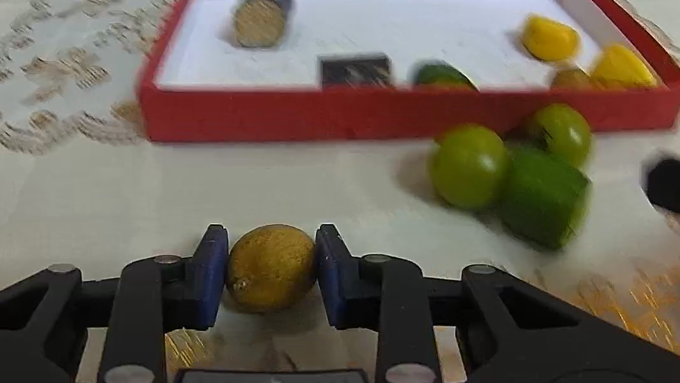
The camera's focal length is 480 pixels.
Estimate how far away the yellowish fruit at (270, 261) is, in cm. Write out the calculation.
Actual size ≈ 2.6 cm
Opposite edges: (270, 225), (270, 312)
Size in pixels = 312 − 225 = 87 px
Distance = focal length × actual size / size in pixels = 480 × 2.6 / 87 = 14.3 cm
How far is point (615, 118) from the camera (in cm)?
20.8
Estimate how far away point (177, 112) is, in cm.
21.9
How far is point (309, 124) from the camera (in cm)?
21.8
